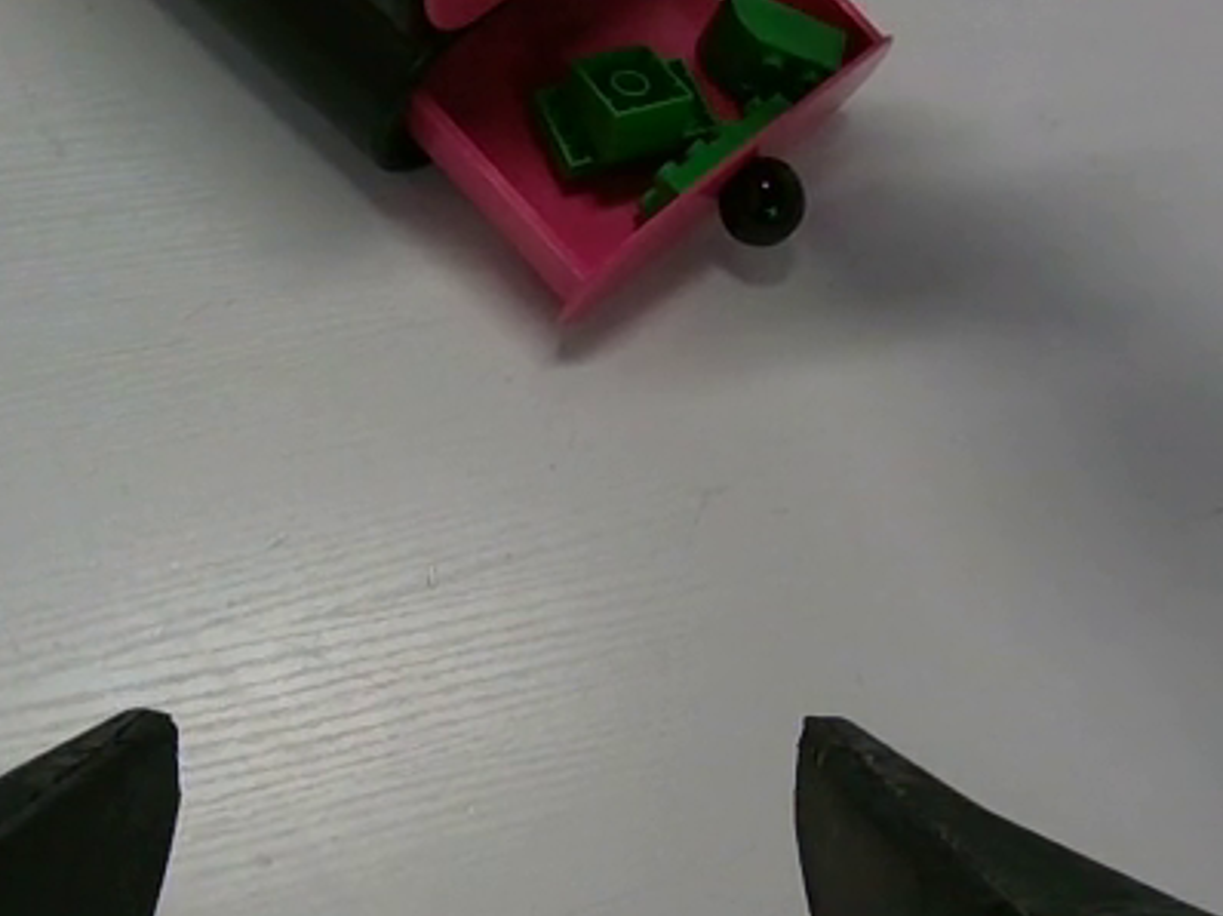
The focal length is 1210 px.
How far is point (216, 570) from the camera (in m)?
0.36
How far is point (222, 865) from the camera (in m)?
0.34
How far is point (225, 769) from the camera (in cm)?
34.4
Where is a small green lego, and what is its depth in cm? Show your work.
Pixel: (631, 102)
Edges: (542, 130), (696, 86)
Size in pixels = √((696 - 542)² + (130 - 86)²) = 160 px
True size ≈ 5.4 cm
Depth = focal length · true size / size in pixels = 1210 · 5.4 / 160 = 40.8 cm
